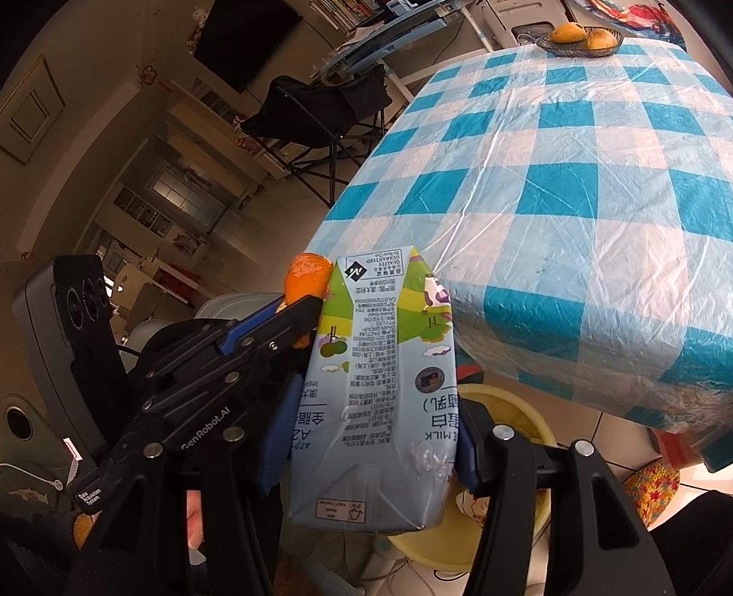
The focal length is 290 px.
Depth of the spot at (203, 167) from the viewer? About 3.68 m.
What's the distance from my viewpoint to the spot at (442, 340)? It's about 0.11 m away.
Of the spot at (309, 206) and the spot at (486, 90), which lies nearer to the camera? That's the spot at (486, 90).
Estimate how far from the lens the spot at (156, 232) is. Roughly 3.79 m from the viewpoint.
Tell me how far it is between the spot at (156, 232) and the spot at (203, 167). It's about 1.36 m.
